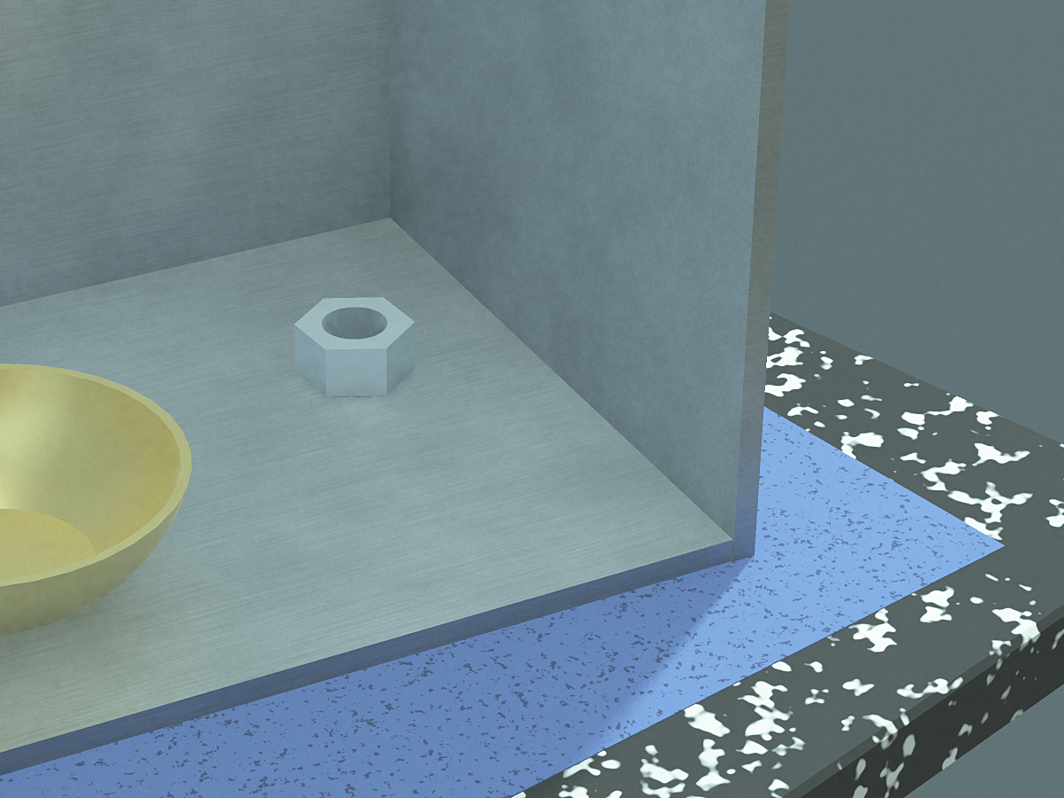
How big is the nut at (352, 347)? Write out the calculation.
Physical size ≈ 3.7 cm
Edges: (294, 347), (414, 347)
Apparent size = 414 − 294 = 120 px
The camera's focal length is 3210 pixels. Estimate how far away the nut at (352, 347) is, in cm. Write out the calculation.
Depth = focal length × physical size ÷ apparent size = 3210 × 3.7 ÷ 120 = 99.0 cm
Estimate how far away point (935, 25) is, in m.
3.511
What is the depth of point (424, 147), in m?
1.045
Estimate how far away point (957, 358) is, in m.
2.884
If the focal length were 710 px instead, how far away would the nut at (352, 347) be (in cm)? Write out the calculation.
Depth = focal length × physical size ÷ apparent size = 710 × 3.7 ÷ 120 = 21.9 cm
